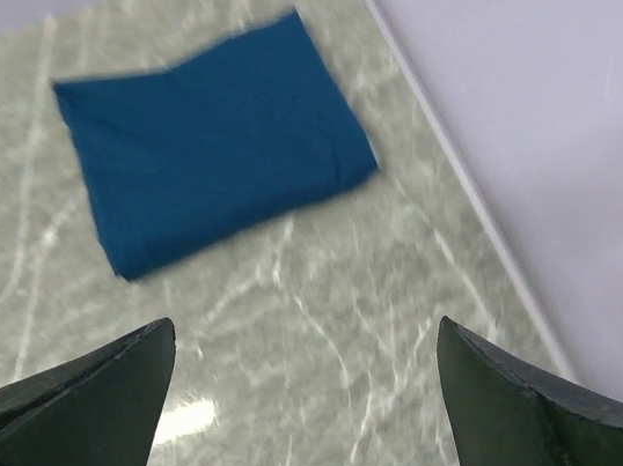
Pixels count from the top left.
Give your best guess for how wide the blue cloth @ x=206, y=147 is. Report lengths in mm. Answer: 236 millimetres
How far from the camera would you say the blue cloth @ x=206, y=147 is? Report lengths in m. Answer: 0.394 metres
